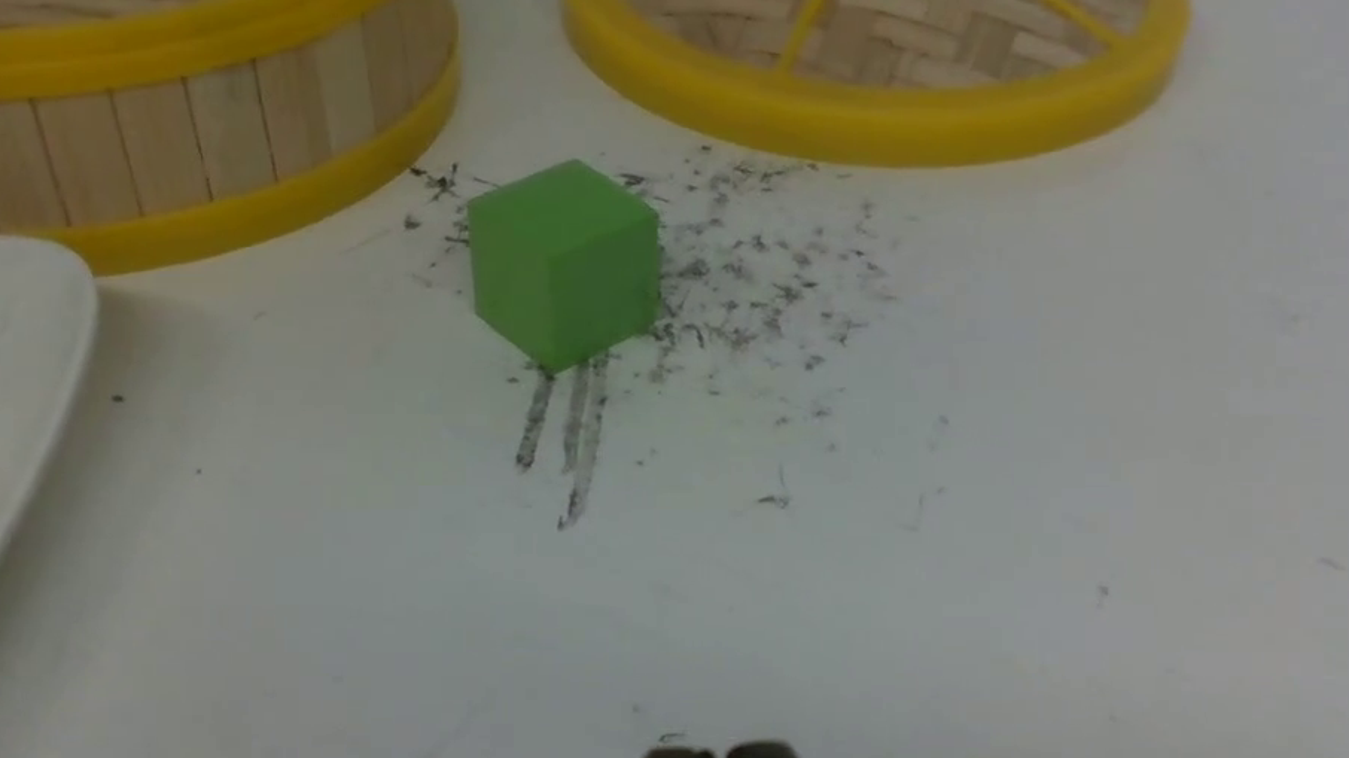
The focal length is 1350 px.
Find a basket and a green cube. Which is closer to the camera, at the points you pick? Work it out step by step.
Basket: pixel (874, 51), depth: about 42.1 cm
Green cube: pixel (563, 230), depth: about 32.0 cm
Comparison: 32.0 < 42.1
Answer: green cube
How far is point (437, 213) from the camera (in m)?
0.388
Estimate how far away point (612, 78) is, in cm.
44.2
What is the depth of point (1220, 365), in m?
0.345
